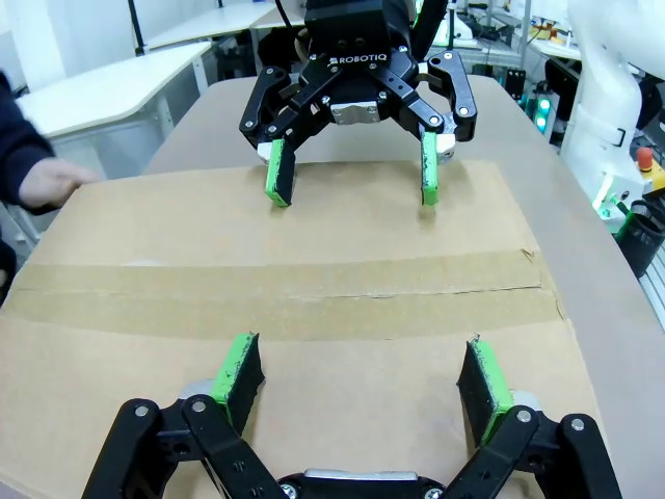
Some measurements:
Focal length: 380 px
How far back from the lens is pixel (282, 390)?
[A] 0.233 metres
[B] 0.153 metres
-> B
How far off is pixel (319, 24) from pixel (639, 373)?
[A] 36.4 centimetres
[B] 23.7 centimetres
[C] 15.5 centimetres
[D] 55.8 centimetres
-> A
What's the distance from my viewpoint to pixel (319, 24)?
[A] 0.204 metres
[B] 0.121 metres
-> A
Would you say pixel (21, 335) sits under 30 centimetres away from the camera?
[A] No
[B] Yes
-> B
